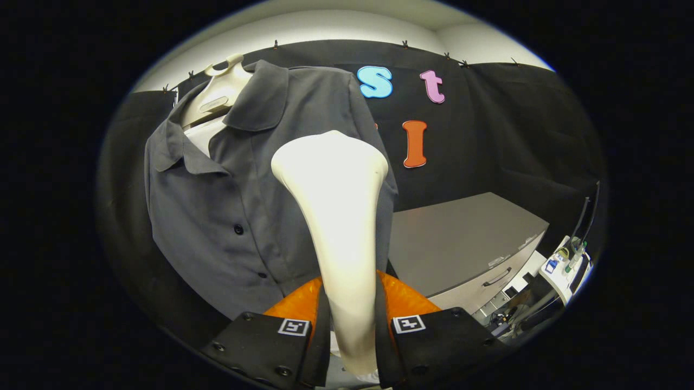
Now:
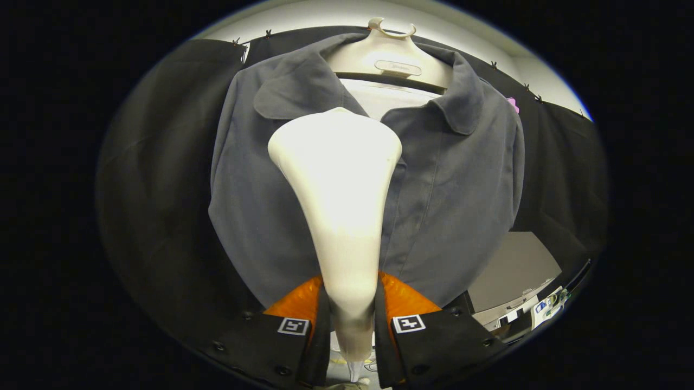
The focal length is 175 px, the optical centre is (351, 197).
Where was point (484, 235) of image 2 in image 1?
hidden
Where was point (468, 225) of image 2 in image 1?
hidden
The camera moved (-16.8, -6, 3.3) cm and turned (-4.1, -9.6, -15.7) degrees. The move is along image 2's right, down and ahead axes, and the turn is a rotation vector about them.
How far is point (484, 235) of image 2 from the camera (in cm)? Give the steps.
Same point in image 1: hidden, so can't triangulate
Depth by eye ≈ 20.0 cm
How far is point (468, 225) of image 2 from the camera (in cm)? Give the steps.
Same point in image 1: hidden, so can't triangulate
Depth by eye ≈ 19.2 cm
